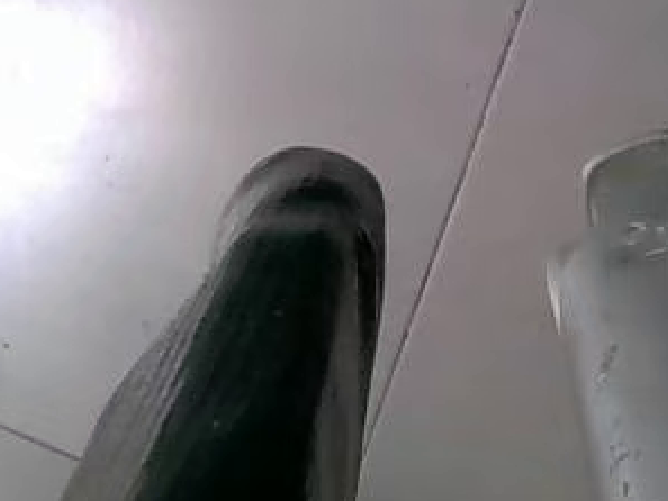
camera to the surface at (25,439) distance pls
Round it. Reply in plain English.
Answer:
69 centimeters from the camera.
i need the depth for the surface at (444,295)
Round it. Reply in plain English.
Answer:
Estimated at 57 centimeters.
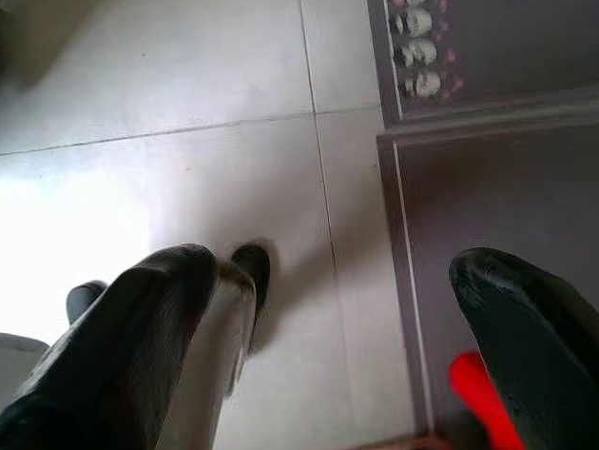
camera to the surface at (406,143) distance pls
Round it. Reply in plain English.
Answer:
65 centimeters from the camera.
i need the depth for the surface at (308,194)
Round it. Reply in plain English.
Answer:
Estimated at 65 centimeters.
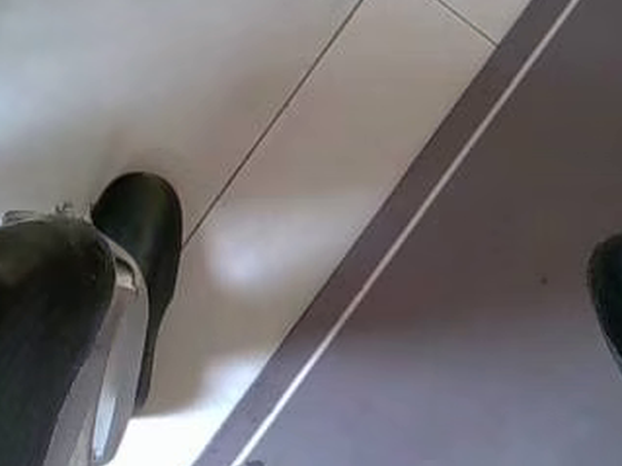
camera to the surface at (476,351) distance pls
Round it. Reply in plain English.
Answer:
64 centimeters from the camera.
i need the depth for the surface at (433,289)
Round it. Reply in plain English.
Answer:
Estimated at 63 centimeters.
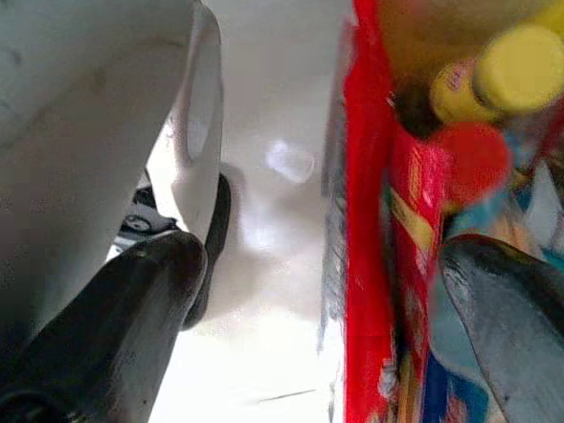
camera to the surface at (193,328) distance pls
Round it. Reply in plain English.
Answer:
52 centimeters from the camera.
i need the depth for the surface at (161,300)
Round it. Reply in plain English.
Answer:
Estimated at 7 centimeters.
